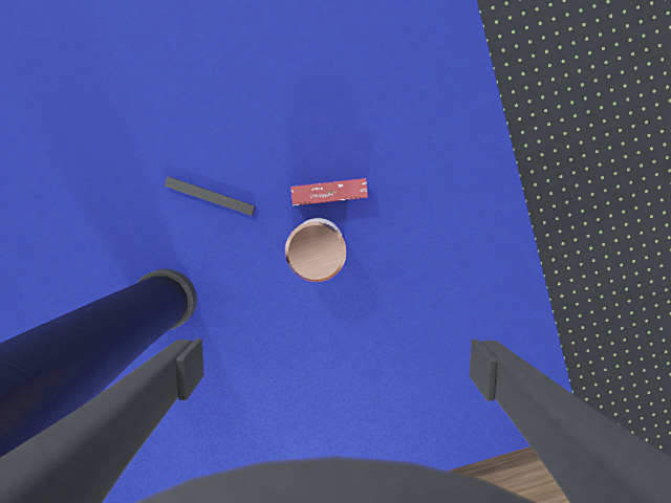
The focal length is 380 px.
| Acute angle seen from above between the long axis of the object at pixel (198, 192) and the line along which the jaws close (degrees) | 19 |
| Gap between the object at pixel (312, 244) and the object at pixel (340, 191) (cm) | 2.2 |
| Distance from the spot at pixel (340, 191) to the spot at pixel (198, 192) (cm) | 20.3 |
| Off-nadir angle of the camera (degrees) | 7 |
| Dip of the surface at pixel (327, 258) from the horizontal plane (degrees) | 0 |
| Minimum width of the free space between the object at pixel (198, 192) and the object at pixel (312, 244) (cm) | 6.7 |
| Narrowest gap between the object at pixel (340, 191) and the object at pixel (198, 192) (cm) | 5.8 |
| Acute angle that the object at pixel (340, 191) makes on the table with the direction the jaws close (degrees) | 6 |
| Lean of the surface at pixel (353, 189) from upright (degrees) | 90 |
